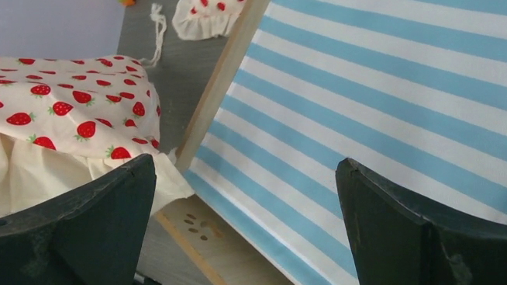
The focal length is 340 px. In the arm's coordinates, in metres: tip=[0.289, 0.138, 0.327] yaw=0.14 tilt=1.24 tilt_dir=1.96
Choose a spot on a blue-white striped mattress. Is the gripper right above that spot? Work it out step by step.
Blue-white striped mattress: at (412, 71)
Where the gripper would land: (384, 196)
Offset right in the picture ≈ 0.041 m
Offset up in the picture ≈ 0.119 m
Picture right, in the arm's axes = (cos(yaw), sin(yaw)) = (cos(0.14), sin(0.14)) = (0.990, 0.140)
Picture up, in the arm's axes = (-sin(yaw), cos(yaw)) = (-0.140, 0.990)
Move = offset right × picture right + offset up × picture up = 0.041 × (0.990, 0.140) + 0.119 × (-0.140, 0.990) = (0.024, 0.124) m
Target = tip + move = (0.289, 0.138) + (0.024, 0.124) = (0.313, 0.262) m
Distance to move = √(0.024² + 0.124²) = 0.126 m
Lined up (within 0.02 m)? 0.126 ≥ 0.02, so no
